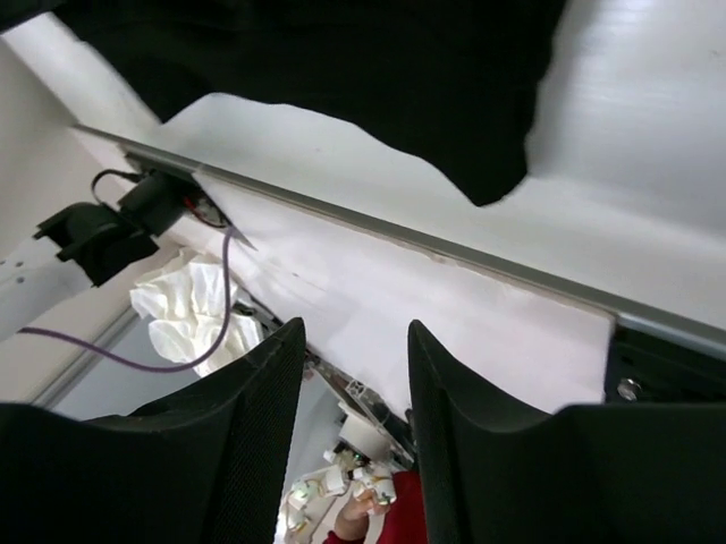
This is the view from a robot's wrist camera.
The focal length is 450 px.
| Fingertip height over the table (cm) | 10.0 |
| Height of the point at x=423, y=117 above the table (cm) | 1.6 |
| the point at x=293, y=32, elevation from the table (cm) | 1.8 |
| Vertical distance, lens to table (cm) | 13.8 |
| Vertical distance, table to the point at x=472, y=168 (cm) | 1.7 |
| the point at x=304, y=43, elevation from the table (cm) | 1.7 |
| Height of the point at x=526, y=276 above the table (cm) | 0.0 |
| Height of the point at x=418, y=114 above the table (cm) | 1.6 |
